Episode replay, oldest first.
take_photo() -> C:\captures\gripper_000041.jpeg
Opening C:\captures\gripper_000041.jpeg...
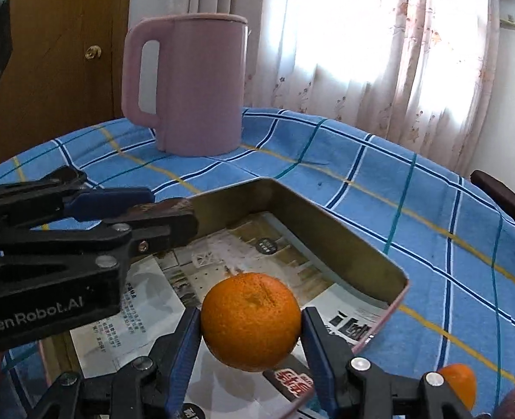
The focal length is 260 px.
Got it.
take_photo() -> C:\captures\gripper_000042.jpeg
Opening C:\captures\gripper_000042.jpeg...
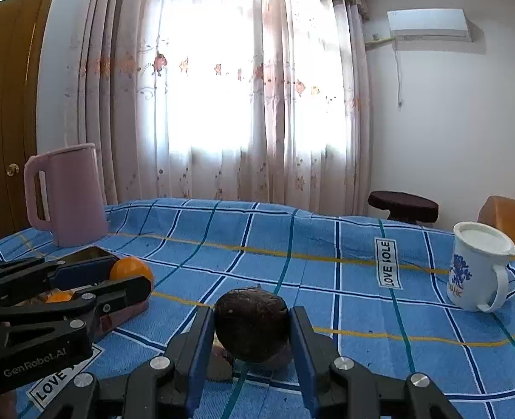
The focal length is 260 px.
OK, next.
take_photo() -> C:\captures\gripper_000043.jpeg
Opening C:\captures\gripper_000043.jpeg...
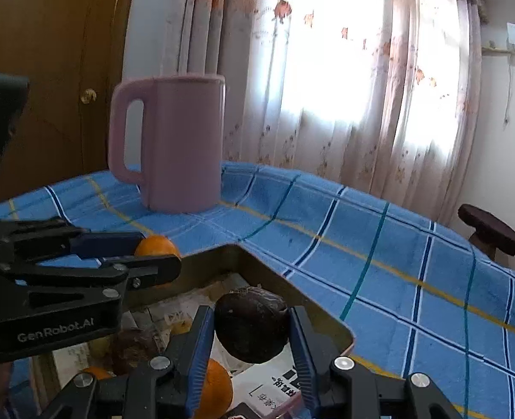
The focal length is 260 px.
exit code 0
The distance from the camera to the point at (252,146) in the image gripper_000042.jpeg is 149.7 centimetres.
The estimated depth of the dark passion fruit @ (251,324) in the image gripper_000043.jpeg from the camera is 10.5 centimetres.
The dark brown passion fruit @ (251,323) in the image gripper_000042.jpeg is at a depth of 10.4 centimetres.
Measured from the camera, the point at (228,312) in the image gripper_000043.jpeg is 10.9 centimetres away.
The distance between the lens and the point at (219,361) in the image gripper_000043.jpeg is 16.9 centimetres.
